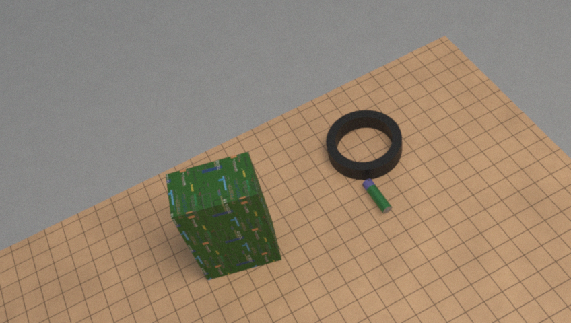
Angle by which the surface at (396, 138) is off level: 0 degrees
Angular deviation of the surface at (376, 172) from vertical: 0 degrees
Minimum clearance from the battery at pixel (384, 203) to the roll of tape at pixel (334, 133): 0.6 cm
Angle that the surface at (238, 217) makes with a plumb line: 0 degrees
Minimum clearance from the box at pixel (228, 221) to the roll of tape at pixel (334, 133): 11.2 cm
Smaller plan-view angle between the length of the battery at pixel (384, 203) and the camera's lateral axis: 63 degrees
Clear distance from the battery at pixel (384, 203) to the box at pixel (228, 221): 12.6 cm
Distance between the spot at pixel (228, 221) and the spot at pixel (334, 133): 23.6 cm
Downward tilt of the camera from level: 53 degrees
